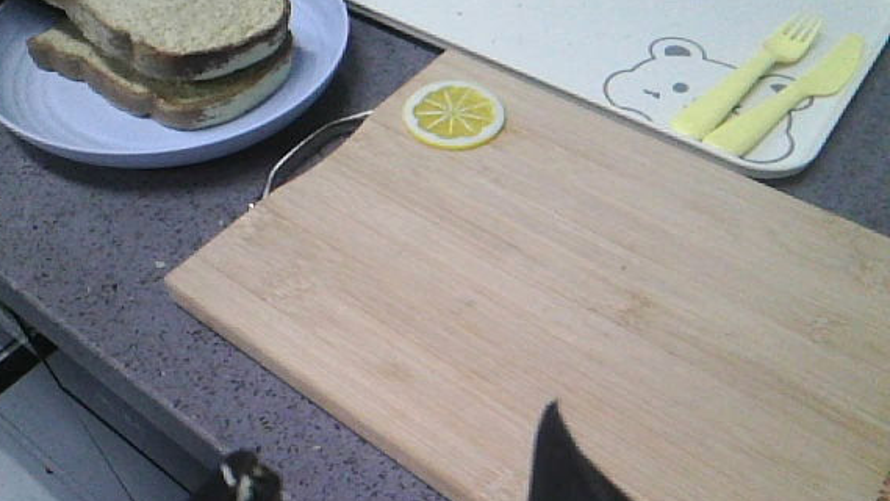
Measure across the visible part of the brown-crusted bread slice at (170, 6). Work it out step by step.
Actual size: about 13.5 cm
Opposite edges: (55, 6), (290, 6)
Size in the image = 290 - 55 = 235 px
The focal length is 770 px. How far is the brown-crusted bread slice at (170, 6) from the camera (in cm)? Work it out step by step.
Distance = focal length * actual size / size in the image = 770 * 13.5 / 235 = 44.2 cm
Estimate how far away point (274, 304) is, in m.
0.359
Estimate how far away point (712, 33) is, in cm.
51.7
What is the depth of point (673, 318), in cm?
35.1
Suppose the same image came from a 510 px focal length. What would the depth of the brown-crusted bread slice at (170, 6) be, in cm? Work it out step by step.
Distance = focal length * actual size / size in the image = 510 * 13.5 / 235 = 29.3 cm
